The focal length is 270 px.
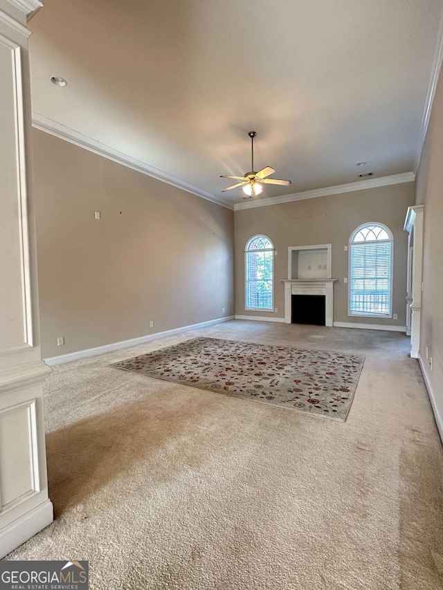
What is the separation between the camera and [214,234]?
7.65 m

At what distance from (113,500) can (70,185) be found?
169 inches

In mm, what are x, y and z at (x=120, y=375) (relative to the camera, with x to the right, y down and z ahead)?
(-1335, 1064, 3617)

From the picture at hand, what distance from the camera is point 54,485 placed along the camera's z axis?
1695 millimetres

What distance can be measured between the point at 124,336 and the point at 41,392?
12.7 feet

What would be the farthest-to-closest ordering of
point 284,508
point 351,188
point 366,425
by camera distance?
1. point 351,188
2. point 366,425
3. point 284,508

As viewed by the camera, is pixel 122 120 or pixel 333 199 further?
pixel 333 199

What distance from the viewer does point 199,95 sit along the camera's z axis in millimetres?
3357

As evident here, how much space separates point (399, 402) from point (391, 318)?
4349mm

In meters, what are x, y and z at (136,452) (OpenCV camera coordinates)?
(-0.63, 1.17, 2.02)

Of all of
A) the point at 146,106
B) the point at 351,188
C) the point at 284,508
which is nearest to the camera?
the point at 284,508

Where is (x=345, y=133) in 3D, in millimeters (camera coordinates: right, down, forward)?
(1950, -2557, 4309)

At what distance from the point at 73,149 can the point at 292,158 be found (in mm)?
3806

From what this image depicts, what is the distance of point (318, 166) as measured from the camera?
560cm

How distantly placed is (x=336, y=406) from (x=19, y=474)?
252 centimetres

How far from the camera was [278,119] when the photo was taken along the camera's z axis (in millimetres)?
3898

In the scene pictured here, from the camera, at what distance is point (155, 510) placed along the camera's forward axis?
1.51m

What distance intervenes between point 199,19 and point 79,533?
3.77m

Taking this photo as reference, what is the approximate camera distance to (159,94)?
3.34 metres

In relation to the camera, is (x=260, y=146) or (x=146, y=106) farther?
(x=260, y=146)

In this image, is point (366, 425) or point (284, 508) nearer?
point (284, 508)

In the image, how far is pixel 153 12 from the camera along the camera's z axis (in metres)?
2.32

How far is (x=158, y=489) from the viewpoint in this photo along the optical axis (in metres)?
1.66
